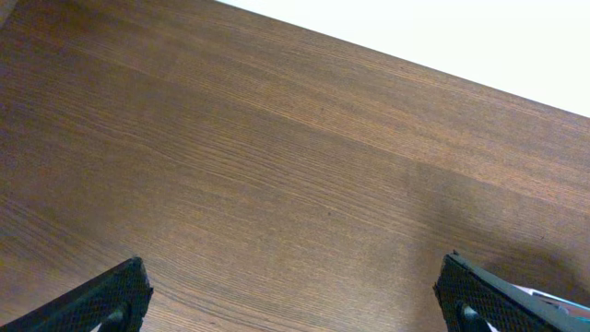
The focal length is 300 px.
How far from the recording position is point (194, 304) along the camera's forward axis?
0.359m

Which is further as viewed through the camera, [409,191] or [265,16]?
[265,16]

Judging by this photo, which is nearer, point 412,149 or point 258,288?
point 258,288

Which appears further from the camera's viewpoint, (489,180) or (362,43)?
(362,43)

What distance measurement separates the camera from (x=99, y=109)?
40.9 centimetres

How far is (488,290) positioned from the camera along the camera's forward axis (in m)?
0.072

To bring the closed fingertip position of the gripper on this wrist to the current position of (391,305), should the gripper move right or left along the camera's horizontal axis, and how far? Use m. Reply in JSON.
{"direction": "right", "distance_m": 0.120}

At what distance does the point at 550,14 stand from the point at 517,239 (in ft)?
0.907

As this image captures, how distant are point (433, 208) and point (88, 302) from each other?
16.14 inches

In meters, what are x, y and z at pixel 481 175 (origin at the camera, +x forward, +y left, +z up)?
(0.419, -0.262, -0.013)

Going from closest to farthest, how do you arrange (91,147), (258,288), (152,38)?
(258,288) < (91,147) < (152,38)

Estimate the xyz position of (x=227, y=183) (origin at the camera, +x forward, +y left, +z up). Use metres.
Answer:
(0.396, 0.091, -0.022)

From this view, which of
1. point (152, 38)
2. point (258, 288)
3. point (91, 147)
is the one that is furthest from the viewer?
point (152, 38)

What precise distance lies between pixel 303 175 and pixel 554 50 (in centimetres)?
34.5

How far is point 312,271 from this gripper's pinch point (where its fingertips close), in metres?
0.299

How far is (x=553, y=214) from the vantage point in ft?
1.352

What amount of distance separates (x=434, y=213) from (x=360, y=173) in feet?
0.368

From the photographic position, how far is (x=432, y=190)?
41.0 centimetres

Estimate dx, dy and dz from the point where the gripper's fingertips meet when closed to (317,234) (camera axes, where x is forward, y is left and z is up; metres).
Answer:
(0.292, -0.029, -0.054)

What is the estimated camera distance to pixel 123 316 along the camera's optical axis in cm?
8.2

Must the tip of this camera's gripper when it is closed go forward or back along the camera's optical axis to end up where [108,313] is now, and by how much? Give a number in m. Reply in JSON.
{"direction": "back", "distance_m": 0.020}

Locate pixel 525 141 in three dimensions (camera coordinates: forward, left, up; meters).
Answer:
(0.436, -0.337, 0.037)

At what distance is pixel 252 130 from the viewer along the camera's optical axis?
414 mm

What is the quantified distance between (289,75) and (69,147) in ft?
1.028

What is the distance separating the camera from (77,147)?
0.395 m

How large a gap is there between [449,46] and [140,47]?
440 millimetres

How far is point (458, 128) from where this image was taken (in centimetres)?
43.4
